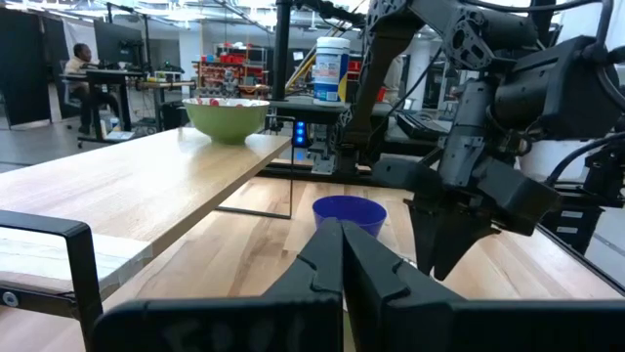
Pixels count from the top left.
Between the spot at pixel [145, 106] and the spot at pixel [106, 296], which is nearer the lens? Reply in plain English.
the spot at pixel [106, 296]
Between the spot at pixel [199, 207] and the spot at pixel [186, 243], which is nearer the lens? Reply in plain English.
the spot at pixel [199, 207]
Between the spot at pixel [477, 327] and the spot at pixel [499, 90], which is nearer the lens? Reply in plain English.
the spot at pixel [477, 327]
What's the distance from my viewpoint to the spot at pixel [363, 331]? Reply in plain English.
The camera is 7.6 centimeters from the spot at pixel [363, 331].
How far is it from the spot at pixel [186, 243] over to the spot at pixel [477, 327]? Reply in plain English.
The distance is about 49.5 centimeters.
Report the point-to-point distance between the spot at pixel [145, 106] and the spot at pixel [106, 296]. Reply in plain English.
About 410.1 centimeters, straight-line.
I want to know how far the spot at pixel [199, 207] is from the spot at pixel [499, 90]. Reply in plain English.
Estimated: 26.5 centimeters.
